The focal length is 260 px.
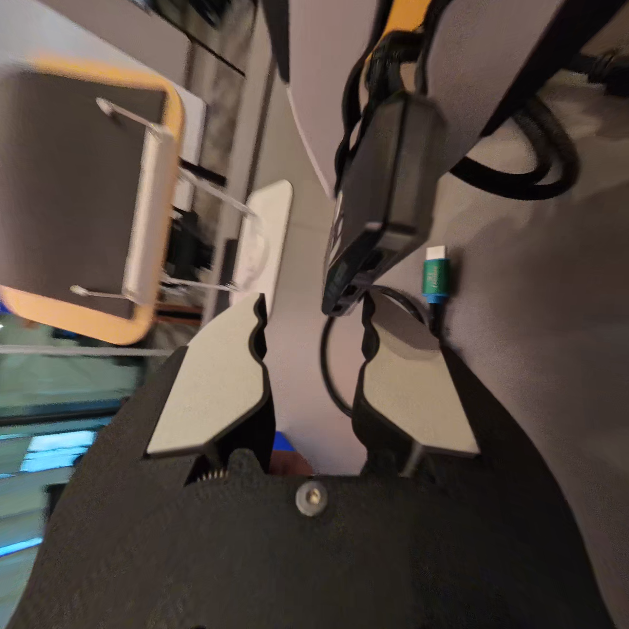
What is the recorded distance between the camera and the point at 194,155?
13.417ft

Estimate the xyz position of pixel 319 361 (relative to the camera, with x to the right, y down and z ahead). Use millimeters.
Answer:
(6, 54, 305)

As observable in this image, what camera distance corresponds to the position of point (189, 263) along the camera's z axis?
1.698 meters

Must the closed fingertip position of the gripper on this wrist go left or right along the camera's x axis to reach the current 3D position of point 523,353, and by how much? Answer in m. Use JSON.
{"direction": "right", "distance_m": 0.125}

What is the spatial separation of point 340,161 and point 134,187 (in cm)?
33.2

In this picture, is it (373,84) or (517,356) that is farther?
(517,356)

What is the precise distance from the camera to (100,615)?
37mm

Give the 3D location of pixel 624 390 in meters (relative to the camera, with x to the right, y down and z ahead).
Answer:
(0.147, 0.036, 0.125)

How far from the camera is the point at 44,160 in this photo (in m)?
0.349

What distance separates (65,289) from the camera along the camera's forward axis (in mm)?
358

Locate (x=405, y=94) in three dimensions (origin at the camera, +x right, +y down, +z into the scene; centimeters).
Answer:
(2.2, -5.4, 6.5)

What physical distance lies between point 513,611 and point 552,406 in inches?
5.87

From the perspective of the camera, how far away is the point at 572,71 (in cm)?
14.9

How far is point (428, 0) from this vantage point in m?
0.220

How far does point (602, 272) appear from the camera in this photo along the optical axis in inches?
5.34

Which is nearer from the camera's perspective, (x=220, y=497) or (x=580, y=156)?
(x=220, y=497)

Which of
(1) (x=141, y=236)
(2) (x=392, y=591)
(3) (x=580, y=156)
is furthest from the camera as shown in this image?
(1) (x=141, y=236)

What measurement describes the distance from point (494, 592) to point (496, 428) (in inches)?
1.35

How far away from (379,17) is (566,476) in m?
0.211

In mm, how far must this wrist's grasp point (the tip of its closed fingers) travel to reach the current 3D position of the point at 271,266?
290

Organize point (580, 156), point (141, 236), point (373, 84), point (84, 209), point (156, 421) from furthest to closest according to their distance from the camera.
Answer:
point (84, 209) → point (141, 236) → point (580, 156) → point (373, 84) → point (156, 421)

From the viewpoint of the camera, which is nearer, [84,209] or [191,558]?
[191,558]

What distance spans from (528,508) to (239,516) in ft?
0.179

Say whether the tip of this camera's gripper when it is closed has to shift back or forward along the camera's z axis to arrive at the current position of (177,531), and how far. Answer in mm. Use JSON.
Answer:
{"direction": "back", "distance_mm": 98}

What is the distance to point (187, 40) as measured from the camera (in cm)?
404.0

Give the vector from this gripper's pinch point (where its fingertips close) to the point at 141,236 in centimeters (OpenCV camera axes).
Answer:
(-20.8, -8.3, 17.3)

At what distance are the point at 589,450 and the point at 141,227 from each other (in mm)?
425
